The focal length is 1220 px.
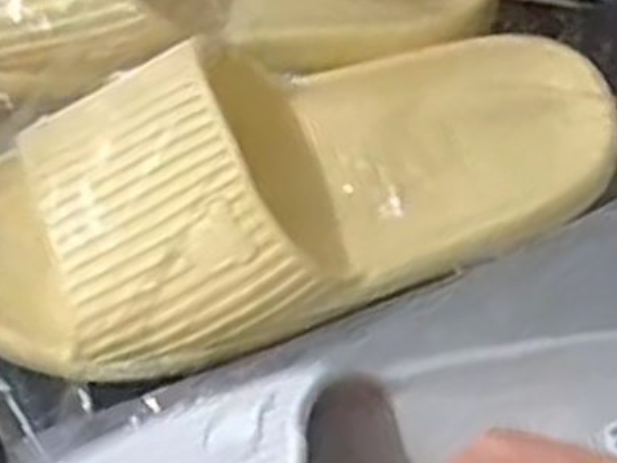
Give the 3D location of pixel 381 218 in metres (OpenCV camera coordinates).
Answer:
(0.028, -0.005, 0.457)

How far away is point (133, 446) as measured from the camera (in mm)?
373

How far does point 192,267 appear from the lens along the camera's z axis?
42.0cm

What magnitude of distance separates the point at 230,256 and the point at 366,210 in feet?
0.21

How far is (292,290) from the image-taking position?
42.1cm

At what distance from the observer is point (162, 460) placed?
1.185 ft

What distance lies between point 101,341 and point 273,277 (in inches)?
2.55

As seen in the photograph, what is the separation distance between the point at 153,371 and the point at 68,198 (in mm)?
66

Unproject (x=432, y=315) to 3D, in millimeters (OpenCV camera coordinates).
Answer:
(43, 29, 424)

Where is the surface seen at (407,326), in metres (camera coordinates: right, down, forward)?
(0.035, 0.033, 0.425)

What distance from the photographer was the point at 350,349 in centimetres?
42.1

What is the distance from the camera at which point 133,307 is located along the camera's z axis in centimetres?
42.3

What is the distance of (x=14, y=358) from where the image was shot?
1.432ft

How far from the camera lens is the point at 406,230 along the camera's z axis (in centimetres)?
45.3

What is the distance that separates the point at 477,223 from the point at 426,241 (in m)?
0.02

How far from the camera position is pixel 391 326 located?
425 mm
